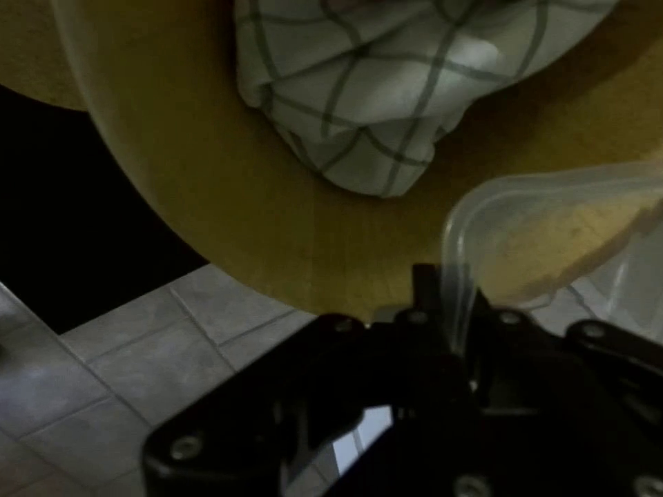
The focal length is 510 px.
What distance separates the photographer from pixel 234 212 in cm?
22.8

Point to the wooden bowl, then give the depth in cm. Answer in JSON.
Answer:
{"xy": [189, 152], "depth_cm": 21.3}

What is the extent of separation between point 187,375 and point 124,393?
187 mm

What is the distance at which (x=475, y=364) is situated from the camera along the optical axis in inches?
5.55

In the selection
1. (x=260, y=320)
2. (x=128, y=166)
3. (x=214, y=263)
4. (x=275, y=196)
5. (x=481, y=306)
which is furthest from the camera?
(x=260, y=320)

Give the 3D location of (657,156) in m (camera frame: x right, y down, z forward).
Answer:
(0.171, -0.048, 0.262)

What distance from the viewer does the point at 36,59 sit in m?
0.31

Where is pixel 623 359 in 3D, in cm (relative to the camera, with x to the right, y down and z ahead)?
(6.6, 2.5, 11.2)

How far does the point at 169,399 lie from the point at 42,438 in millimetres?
395

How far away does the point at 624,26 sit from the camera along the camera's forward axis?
0.27m

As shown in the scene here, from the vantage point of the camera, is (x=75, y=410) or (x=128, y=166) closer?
(x=128, y=166)

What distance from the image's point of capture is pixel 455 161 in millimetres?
305

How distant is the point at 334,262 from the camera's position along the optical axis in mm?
259

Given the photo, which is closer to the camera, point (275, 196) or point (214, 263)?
point (214, 263)

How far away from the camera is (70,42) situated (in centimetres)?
16.5

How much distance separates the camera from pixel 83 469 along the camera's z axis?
1.67m

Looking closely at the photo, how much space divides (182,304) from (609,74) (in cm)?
125.8

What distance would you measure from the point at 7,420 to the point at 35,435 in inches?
3.83
